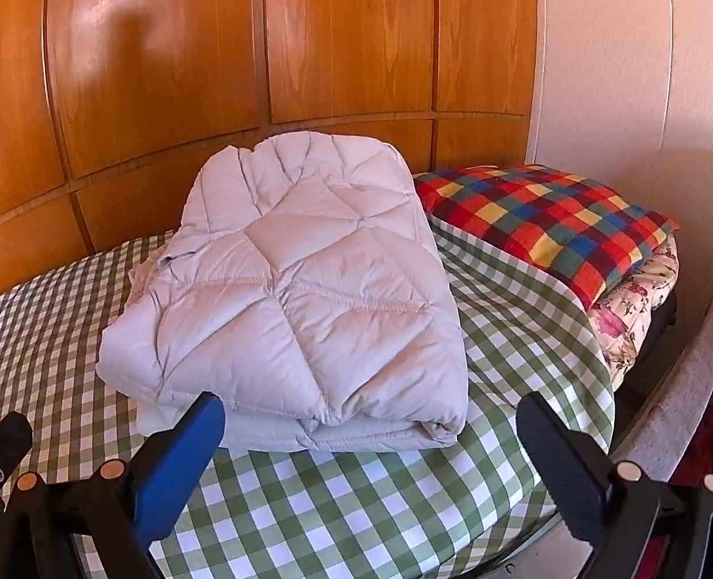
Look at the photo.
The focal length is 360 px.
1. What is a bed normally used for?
Sleeping or resting
2. Report the depth value at point (450, 2). Use cm. Number only.
59.4
3. What's the depth of the multicoloured checked pillow at pixel (553, 222) in this frame (cm)? Number only.
43.3
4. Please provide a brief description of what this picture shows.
A robot's gripper arms are positioned in front of a bed that has patterned bedding and a folded quilted item on it, beside a wooden panelled wall.
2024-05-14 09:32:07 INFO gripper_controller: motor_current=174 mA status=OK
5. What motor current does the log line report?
174 mA
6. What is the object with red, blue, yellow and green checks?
A pillow or cushion
